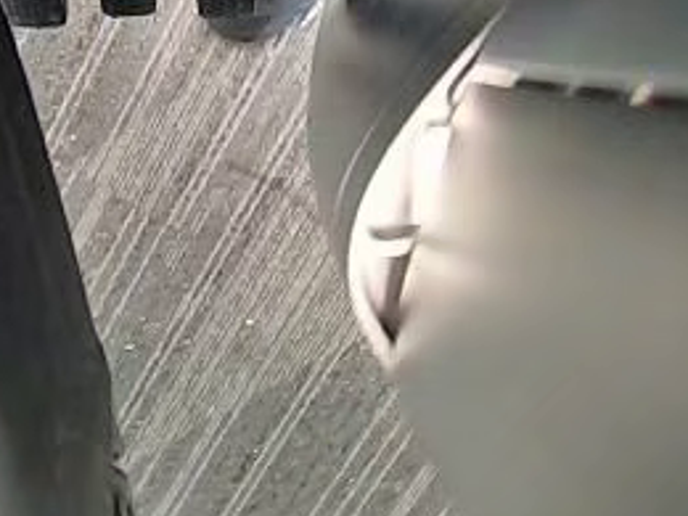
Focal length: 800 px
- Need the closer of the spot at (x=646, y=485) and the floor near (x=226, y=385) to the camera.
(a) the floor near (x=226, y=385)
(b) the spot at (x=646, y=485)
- b
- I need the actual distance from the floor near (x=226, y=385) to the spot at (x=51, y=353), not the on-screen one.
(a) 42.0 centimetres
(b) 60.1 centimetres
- b
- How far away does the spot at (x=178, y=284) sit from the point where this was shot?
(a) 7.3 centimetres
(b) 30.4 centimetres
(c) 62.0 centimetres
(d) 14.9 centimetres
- c
